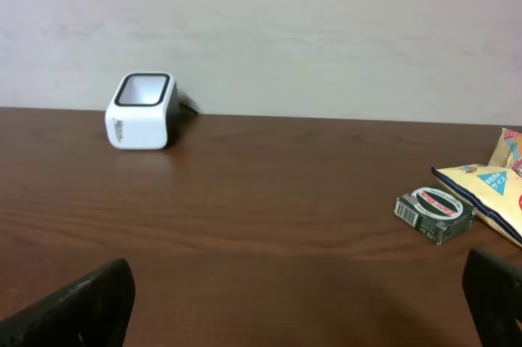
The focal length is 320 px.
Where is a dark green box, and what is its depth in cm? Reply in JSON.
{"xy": [439, 216], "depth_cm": 34.4}
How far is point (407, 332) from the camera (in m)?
0.25
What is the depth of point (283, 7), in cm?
52.0
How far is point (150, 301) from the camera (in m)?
0.27
